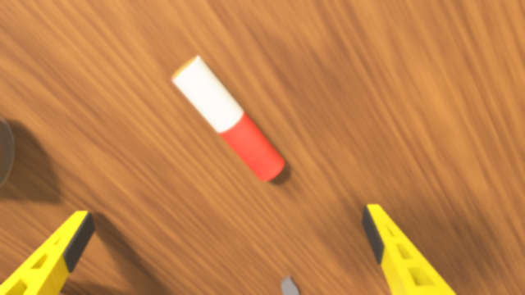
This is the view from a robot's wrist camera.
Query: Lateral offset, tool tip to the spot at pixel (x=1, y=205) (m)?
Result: 0.085 meters to the left.
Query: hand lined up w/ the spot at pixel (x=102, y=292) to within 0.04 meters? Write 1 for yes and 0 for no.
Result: 0
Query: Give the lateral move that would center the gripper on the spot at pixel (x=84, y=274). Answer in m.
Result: 0.062 meters to the left.
